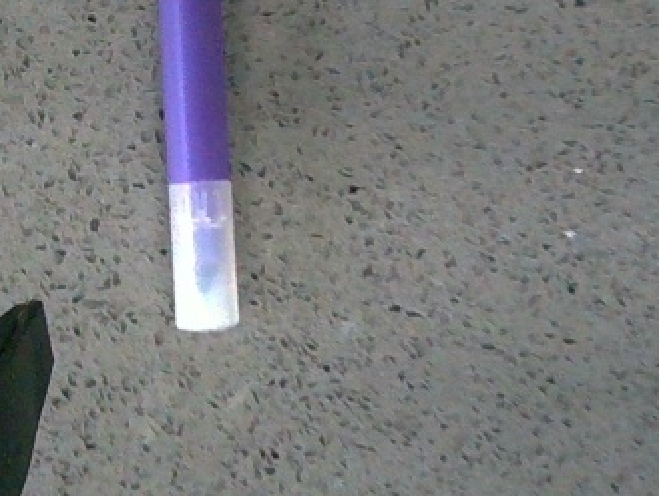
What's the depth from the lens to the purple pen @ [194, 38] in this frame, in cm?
Around 18.7cm.
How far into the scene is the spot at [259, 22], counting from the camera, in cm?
Around 20.0cm.
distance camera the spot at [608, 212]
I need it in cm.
Around 21.6cm.
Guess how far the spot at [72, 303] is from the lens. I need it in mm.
Around 191mm.
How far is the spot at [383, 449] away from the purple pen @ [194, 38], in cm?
Around 11.2cm.
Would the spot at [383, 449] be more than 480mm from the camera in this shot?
No.
